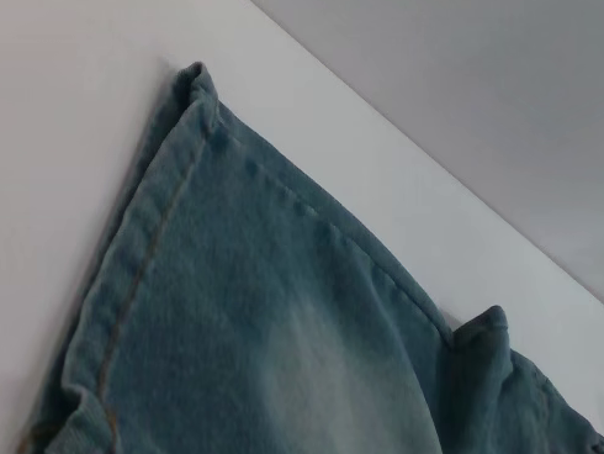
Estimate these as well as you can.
Where along the depth axis is the spot at (146, 275), counting from the camera?
Options: 14.6cm | 42.6cm | 72.7cm | 24.9cm
24.9cm
Where along the depth axis is the spot at (351, 47), counting from the camera?
Options: 76.1cm | 42.9cm
42.9cm
Where along the depth axis is the spot at (160, 355), counting from the camera?
Options: 24.4cm | 12.8cm
24.4cm
Where along the depth axis is the spot at (409, 236), counting from the camera?
Options: 27.3cm | 44.9cm
44.9cm
Where along the depth axis is the spot at (361, 3), counting from the camera?
Options: 23.7cm | 39.9cm
39.9cm
Where along the depth axis is the spot at (1, 288), counting from the camera?
Options: 21.0cm | 11.2cm
21.0cm
I want to know how far the spot at (351, 47) is from the spot at (361, 3).
Options: 0.5cm | 3.4cm | 1.8cm | 0.9cm
3.4cm
From this vantage point, how far off is the spot at (545, 25)?
Options: 42.4cm | 66.7cm | 26.9cm | 17.1cm
42.4cm
